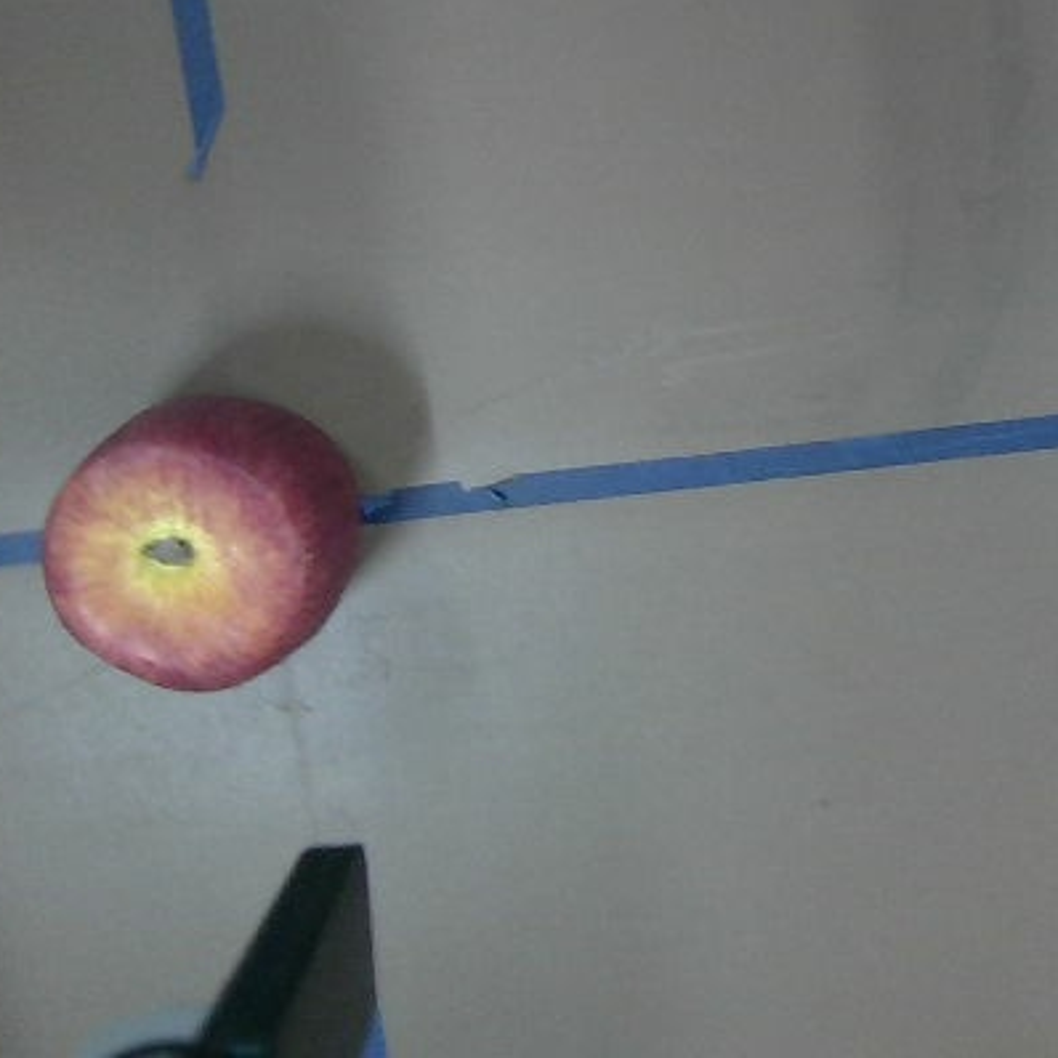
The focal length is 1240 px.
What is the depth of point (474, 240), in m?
0.347
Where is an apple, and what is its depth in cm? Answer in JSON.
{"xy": [206, 532], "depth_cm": 30.0}
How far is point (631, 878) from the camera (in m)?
0.386
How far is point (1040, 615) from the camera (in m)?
0.370
